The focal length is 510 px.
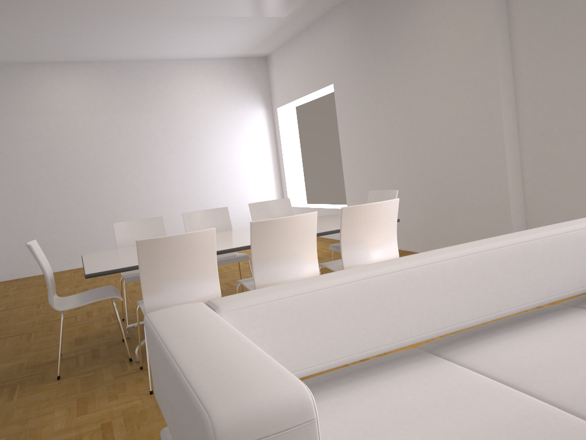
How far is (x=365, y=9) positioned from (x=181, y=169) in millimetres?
4490

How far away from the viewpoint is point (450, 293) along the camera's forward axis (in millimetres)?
1734

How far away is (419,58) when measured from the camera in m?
5.87

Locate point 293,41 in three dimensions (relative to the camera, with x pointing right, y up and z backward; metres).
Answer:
(0.01, 2.91, -8.80)

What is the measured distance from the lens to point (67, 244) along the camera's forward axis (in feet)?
28.4

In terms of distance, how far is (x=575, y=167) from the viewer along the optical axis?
446cm

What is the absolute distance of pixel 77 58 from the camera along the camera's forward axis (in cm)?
845

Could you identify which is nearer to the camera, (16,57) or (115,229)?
(115,229)

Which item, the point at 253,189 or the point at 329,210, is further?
the point at 253,189

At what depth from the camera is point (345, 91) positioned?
7.46 m

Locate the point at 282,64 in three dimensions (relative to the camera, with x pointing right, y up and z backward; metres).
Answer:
(-0.18, 2.67, -9.34)

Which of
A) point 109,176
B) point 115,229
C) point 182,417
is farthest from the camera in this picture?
point 109,176

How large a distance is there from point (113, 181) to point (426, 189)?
219 inches

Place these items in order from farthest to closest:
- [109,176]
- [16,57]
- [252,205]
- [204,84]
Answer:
[204,84]
[109,176]
[16,57]
[252,205]

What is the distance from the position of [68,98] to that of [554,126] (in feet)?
24.5

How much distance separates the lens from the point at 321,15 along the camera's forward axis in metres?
7.72

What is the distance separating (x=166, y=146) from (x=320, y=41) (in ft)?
11.1

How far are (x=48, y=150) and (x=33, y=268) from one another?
1.99 meters

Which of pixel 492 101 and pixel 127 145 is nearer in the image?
pixel 492 101

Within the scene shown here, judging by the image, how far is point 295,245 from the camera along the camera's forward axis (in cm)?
336

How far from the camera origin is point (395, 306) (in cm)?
165

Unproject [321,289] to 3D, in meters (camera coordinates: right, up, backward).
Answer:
(0.09, -0.25, -1.57)

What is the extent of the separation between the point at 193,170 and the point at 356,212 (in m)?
6.47
